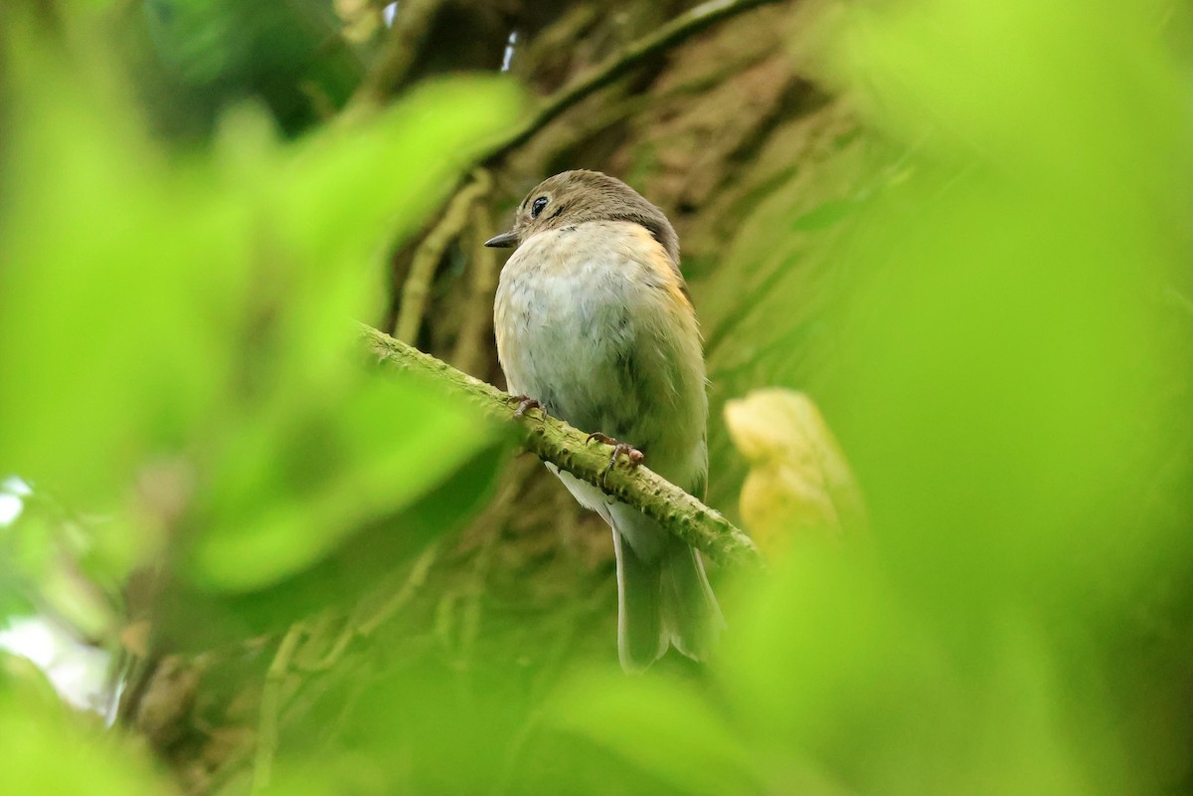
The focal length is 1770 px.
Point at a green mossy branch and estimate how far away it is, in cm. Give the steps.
Position in the image: (579, 457)
Edges: (360, 328), (758, 561)
Apparent span = √((758 - 360)² + (561 - 328)²) = 461 px
Real span ≈ 11.2 cm
Depth = focal length · real span / apparent span = 1770 · 11.2 / 461 = 43.0 cm
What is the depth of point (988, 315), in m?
0.25
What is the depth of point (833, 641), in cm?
26.0
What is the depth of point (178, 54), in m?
0.55
